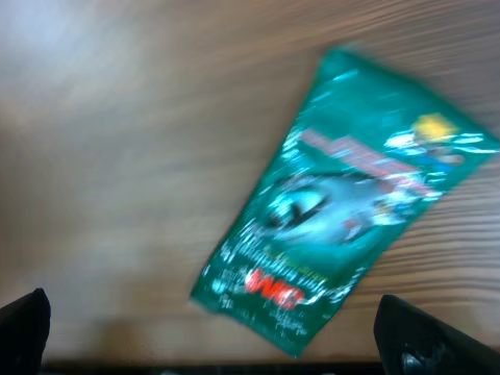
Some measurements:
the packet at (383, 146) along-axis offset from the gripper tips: 17.1 cm
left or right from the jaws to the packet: Right
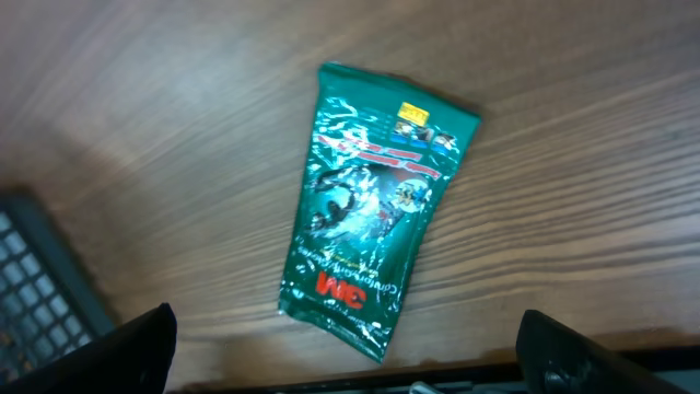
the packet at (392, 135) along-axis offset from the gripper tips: 22.0 cm
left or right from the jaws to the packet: Right
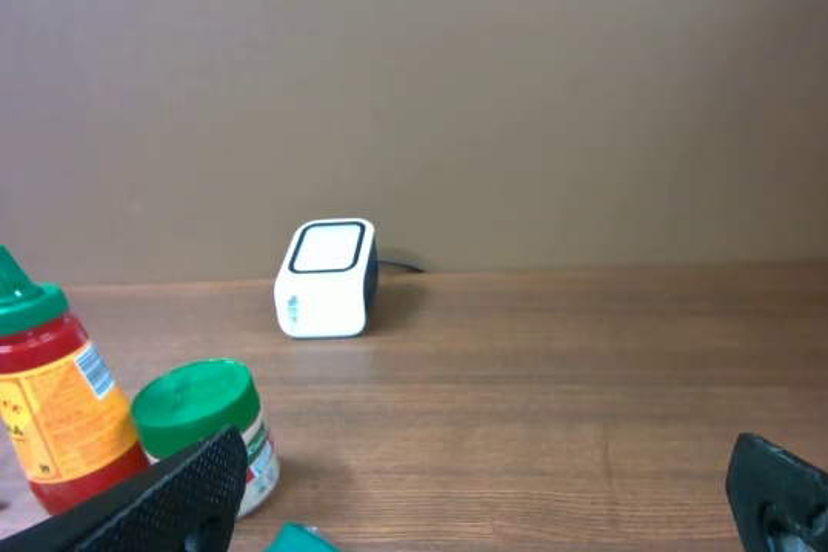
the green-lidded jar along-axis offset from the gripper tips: 15.9 cm
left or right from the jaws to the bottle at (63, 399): Left
